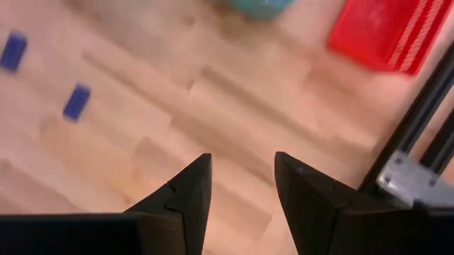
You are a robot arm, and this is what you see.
### Which direction, right or left, would a robot push the eraser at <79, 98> to get it to the teal bin at <265, 11>?
(A) left (B) right
B

### To get to the teal bin at <265, 11>, does the eraser need to travel up or down in the frame?
(A) up (B) down
A

### Moving 15 inches along the pointing direction, do the gripper's fingertips undershoot the eraser?
(A) Yes (B) No
B

